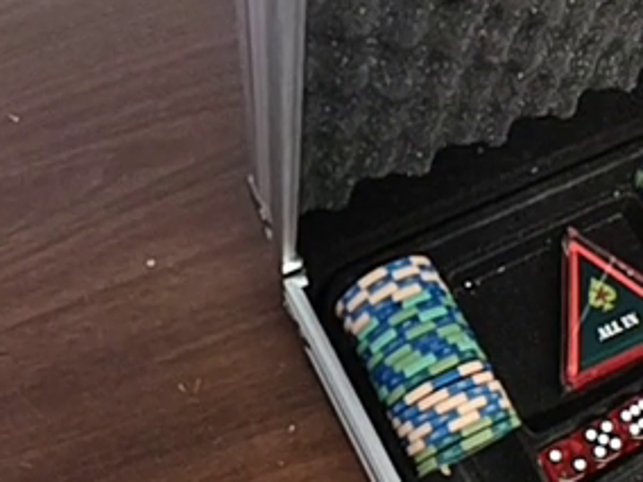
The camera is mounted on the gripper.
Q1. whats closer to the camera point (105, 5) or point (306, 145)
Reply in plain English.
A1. Between point (306, 145) and point (105, 5), the nearer to the camera turns out to be point (306, 145).

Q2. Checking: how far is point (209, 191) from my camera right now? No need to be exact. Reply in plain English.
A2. The image puts point (209, 191) at a depth of 32cm.

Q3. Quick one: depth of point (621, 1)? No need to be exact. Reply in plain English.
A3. From where the picture was taken, point (621, 1) is about 23cm away.

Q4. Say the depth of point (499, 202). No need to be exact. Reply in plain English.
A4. Point (499, 202) has a depth from the camera of 28cm.

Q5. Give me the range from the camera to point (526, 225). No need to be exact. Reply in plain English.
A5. The image puts point (526, 225) at a depth of 29cm.

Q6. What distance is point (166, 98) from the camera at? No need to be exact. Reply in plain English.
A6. From the viewpoint of this photo, point (166, 98) is 35cm away.

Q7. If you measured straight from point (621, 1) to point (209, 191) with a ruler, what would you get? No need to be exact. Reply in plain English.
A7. The distance from point (621, 1) to point (209, 191) is 18cm.

